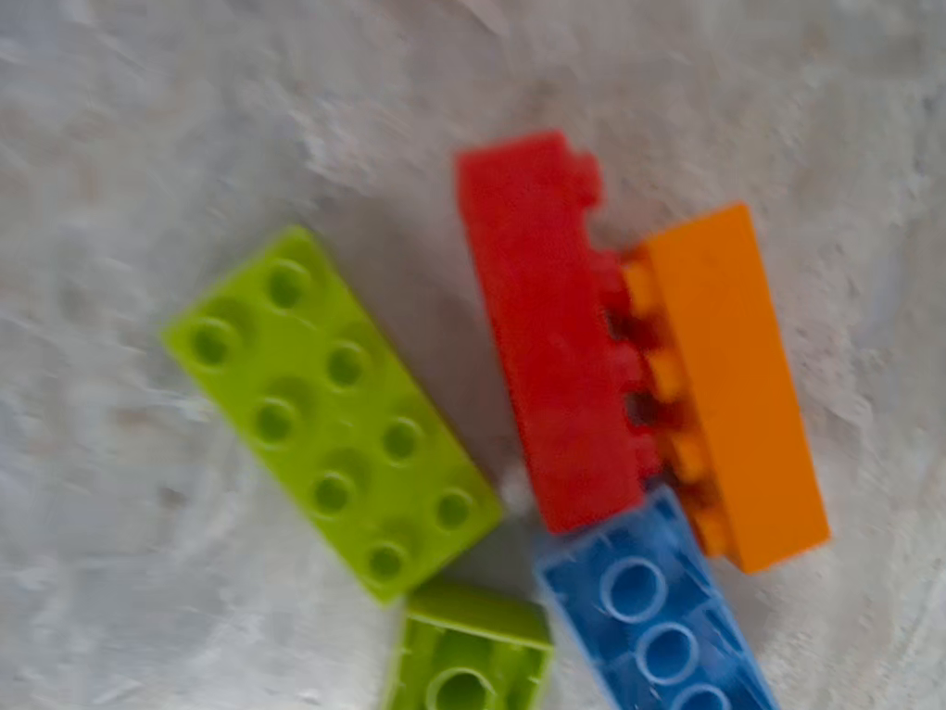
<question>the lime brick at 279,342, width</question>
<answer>About 31 millimeters</answer>
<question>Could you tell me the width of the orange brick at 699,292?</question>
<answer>About 25 millimeters</answer>
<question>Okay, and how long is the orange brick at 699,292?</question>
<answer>About 64 millimeters</answer>
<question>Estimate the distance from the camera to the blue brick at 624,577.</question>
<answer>About 133 millimeters</answer>
